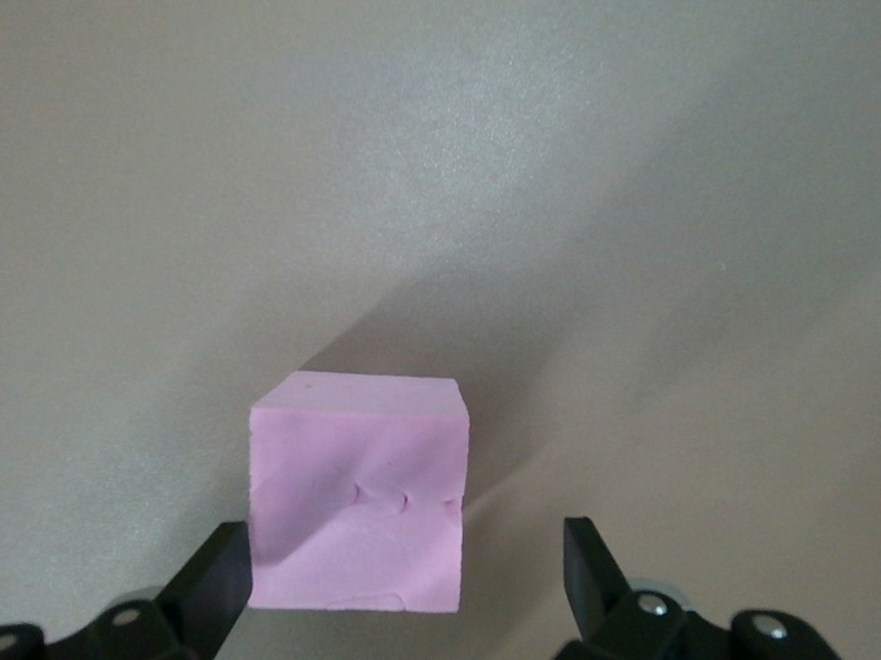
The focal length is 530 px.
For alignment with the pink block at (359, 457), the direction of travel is left.
